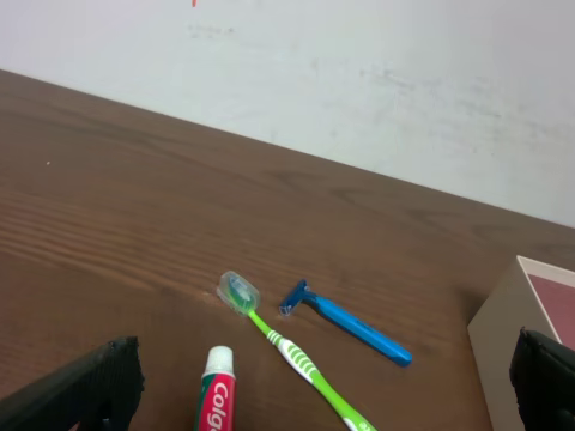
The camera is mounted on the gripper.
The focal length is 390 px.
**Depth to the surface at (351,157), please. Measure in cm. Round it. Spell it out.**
sixty-one centimetres

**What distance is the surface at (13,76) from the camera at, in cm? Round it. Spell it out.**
sixty centimetres

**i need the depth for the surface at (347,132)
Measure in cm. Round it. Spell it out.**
fifty-nine centimetres

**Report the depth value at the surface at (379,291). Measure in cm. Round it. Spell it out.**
thirty-eight centimetres

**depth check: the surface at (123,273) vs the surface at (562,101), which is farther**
the surface at (562,101)

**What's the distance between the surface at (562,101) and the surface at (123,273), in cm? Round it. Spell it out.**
sixty centimetres

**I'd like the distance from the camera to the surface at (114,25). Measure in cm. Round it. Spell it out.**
fifty-six centimetres

